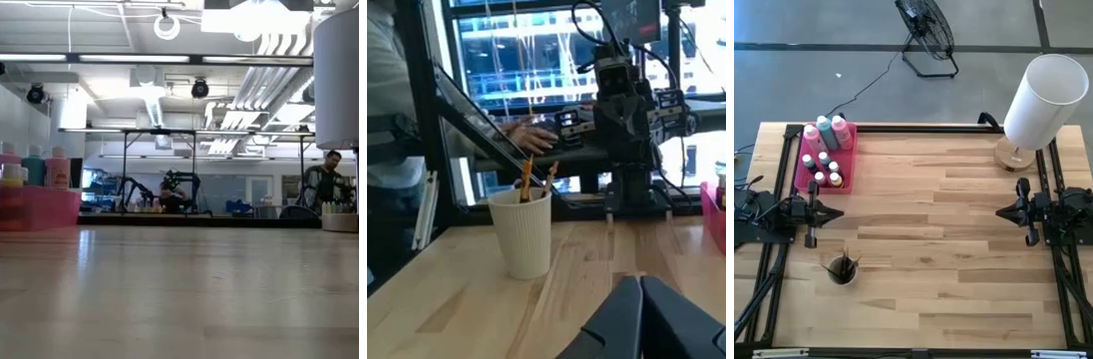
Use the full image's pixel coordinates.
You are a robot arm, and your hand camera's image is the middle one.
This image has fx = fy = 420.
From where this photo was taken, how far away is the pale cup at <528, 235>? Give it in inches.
Depth: 20.8 inches.
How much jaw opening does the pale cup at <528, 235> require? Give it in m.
0.069 metres or so.
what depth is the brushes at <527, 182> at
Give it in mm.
Its depth is about 535 millimetres.
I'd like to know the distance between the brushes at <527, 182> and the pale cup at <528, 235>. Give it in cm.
My estimate is 6.9 centimetres.
